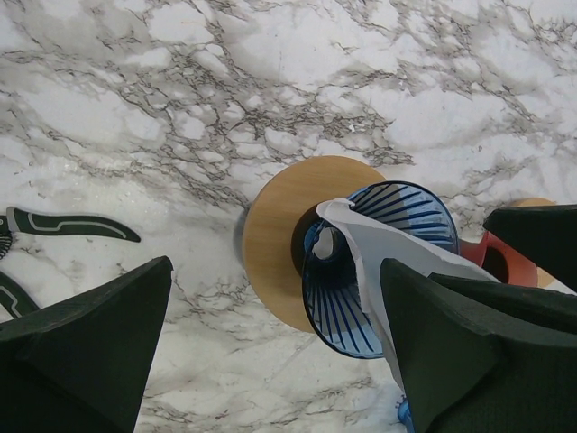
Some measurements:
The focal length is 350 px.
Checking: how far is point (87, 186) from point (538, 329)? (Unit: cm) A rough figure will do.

The distance is about 34 centimeters.

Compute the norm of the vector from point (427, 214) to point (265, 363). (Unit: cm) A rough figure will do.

Roughly 26 centimeters in a straight line.

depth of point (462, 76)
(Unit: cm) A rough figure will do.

Looks like 44 centimeters.

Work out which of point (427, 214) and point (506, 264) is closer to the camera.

Point (427, 214) is nearer.

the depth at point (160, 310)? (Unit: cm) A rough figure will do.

Depth: 14 centimeters.

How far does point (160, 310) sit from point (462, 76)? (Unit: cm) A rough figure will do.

Straight line: 46 centimeters.

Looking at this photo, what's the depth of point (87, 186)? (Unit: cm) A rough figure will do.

It's about 32 centimeters away.

